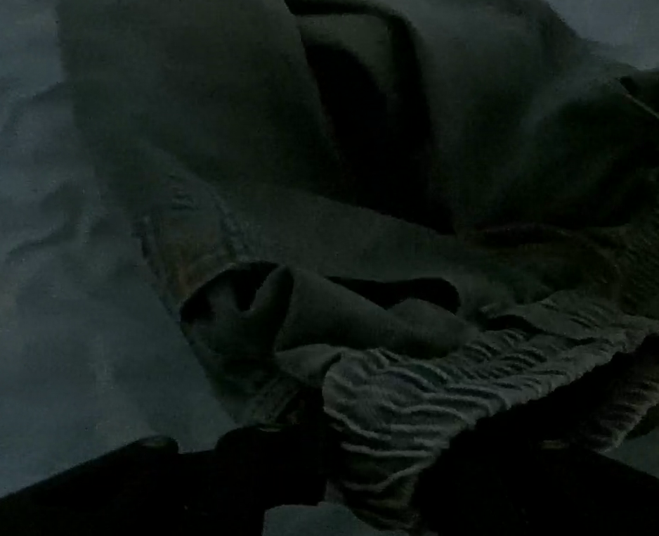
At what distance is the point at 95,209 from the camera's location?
307mm

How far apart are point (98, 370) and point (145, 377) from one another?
0.031 m

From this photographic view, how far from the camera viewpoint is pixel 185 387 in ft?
0.928

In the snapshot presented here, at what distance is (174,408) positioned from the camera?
27.9cm

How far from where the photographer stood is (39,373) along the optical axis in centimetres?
28.0

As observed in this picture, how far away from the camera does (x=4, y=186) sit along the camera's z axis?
11.96 inches

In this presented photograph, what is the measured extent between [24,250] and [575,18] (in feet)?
1.523

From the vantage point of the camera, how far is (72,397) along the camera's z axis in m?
0.279

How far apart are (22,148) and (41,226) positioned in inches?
2.38

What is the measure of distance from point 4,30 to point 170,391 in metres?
0.306

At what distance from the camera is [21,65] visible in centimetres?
32.2

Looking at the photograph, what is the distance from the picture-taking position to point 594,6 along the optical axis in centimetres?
39.8

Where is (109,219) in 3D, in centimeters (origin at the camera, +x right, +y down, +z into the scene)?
(-13.6, -3.0, 30.7)

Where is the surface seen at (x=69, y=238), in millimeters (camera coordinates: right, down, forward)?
(-162, -20, 303)

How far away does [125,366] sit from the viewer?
0.286 m

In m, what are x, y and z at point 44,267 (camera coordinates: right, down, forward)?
(-0.178, -0.002, 0.297)
